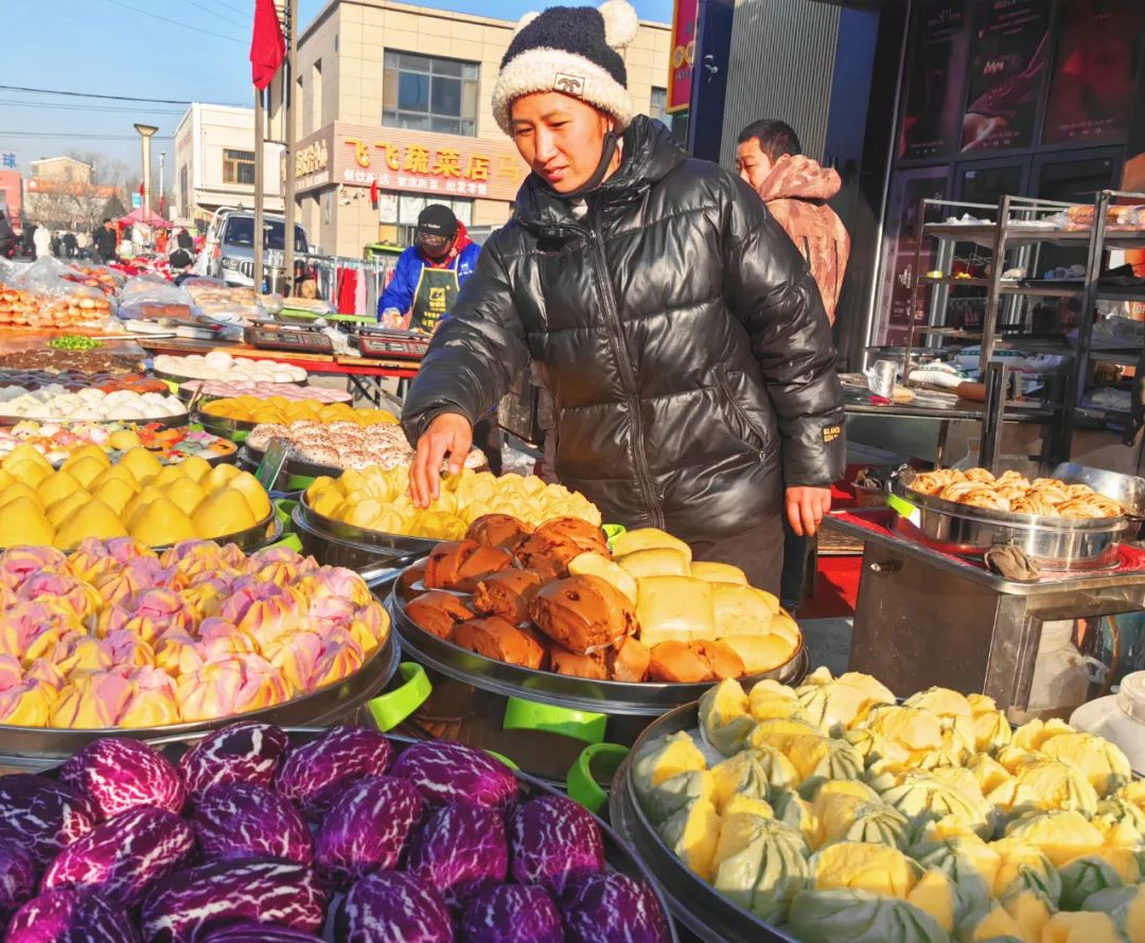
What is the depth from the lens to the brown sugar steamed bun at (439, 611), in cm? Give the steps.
Edge pixels: (412, 598), (449, 639)
True span across the view ≈ 9.1 cm
Span in the image = √((449 - 412)² + (639 - 598)²) = 55 px
Focal length ≈ 870 px
Distance from the camera = focal length · true span / span in the image = 870 · 9.1 / 55 = 143.9 cm
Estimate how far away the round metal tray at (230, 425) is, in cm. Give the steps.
Edge pixels: (196, 415), (253, 429)
True span across the view ≈ 22.1 cm
Span in the image = √((253 - 196)² + (429 - 415)²) = 59 px
Distance from the camera = focal length · true span / span in the image = 870 · 22.1 / 59 = 325.9 cm
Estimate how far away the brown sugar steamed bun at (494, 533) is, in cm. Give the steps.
Edge pixels: (471, 524), (529, 537)
True span across the view ≈ 11.4 cm
Span in the image = √((529 - 471)² + (537 - 524)²) = 59 px
Distance from the camera = focal length · true span / span in the image = 870 · 11.4 / 59 = 168.1 cm
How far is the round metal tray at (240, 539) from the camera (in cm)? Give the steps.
Edge pixels: (153, 550), (276, 512)
True span across the view ≈ 28.2 cm
Span in the image = √((276 - 153)² + (550 - 512)²) = 129 px
Distance from the camera = focal length · true span / span in the image = 870 · 28.2 / 129 = 190.2 cm
